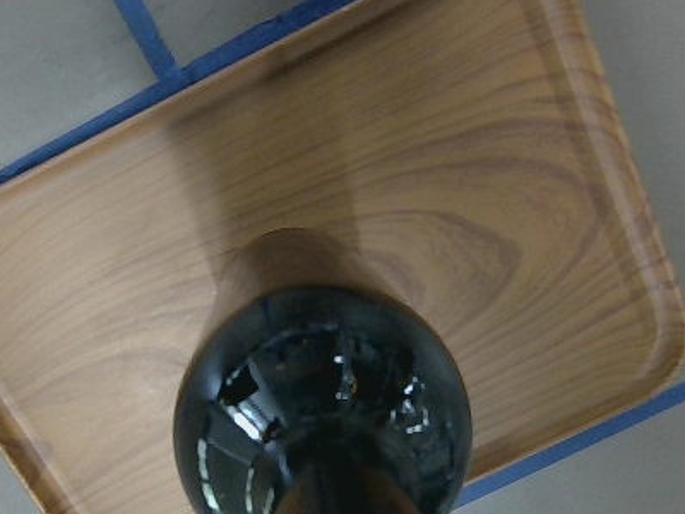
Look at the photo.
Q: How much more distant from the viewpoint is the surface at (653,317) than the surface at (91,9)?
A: approx. 2.7 in
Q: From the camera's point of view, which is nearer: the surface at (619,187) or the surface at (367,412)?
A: the surface at (367,412)
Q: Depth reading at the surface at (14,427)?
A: approx. 13.9 in
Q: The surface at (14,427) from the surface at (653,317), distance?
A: approx. 12.0 in
